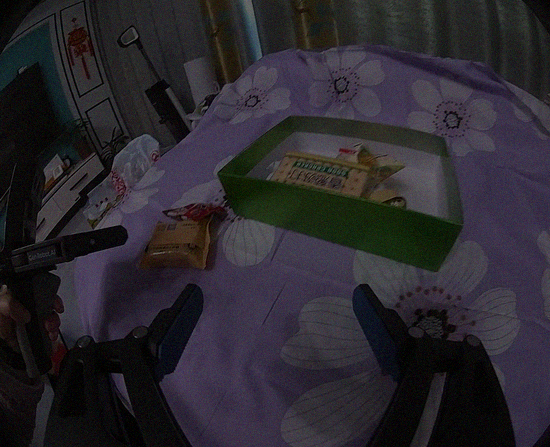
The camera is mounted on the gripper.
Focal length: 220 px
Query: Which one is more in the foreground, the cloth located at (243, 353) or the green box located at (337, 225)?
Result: the cloth
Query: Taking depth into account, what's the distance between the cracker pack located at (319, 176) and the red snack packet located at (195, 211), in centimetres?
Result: 16.1 centimetres
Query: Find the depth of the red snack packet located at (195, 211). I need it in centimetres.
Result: 27.3 centimetres
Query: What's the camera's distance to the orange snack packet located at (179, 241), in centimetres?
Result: 24.3 centimetres
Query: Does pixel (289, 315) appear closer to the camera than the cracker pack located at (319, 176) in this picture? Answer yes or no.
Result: yes
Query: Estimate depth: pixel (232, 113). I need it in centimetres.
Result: 61.3 centimetres
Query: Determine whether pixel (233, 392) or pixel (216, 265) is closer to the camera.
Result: pixel (233, 392)
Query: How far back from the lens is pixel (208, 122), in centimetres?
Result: 57.4 centimetres
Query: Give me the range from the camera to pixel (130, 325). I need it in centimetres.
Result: 19.3 centimetres
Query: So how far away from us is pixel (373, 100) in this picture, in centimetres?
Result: 45.6 centimetres
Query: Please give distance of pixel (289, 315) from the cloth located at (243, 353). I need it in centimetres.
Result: 5.4 centimetres
